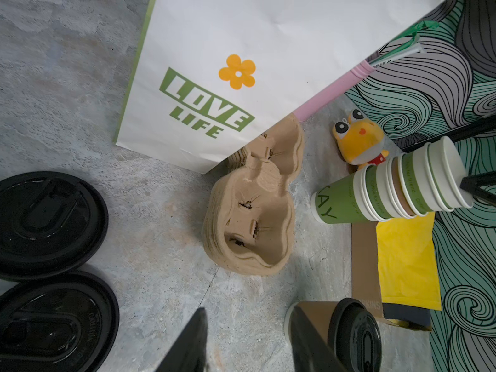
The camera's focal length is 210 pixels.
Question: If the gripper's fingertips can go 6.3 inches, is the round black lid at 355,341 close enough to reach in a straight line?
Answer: No

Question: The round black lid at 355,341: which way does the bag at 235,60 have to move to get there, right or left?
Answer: Right

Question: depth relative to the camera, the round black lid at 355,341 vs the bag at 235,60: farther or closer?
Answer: Farther

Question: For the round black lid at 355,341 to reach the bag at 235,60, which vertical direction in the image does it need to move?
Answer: Up

